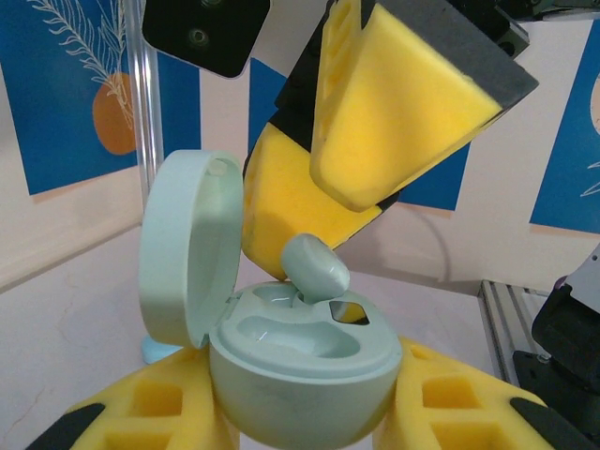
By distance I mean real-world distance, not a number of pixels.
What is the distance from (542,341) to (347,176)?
39.7cm

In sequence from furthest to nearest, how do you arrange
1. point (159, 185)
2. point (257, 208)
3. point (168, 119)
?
1. point (168, 119)
2. point (257, 208)
3. point (159, 185)

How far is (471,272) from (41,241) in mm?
773

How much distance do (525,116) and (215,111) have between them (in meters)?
0.567

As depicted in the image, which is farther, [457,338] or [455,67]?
[457,338]

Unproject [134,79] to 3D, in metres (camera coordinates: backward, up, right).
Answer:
(-0.751, 0.298, -0.341)

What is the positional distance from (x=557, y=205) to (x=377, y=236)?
31.0cm

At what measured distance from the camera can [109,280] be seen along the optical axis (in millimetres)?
605

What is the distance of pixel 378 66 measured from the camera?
0.075 meters

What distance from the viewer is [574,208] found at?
0.610 metres

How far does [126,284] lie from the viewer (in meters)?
0.599

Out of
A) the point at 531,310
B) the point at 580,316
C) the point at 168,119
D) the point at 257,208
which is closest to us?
the point at 257,208

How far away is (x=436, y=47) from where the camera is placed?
76 millimetres

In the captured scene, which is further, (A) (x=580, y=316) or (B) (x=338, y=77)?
(A) (x=580, y=316)

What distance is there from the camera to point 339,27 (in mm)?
98

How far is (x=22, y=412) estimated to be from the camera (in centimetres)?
37.1

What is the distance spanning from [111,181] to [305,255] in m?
0.773

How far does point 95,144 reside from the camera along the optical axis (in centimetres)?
69.5

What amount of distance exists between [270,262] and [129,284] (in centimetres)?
56.7

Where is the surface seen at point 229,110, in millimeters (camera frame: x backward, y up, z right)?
(-746, 232, -145)

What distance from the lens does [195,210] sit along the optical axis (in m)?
0.061

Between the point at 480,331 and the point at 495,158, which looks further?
the point at 495,158

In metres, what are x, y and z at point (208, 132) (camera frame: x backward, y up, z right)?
(-0.778, 0.194, -0.194)
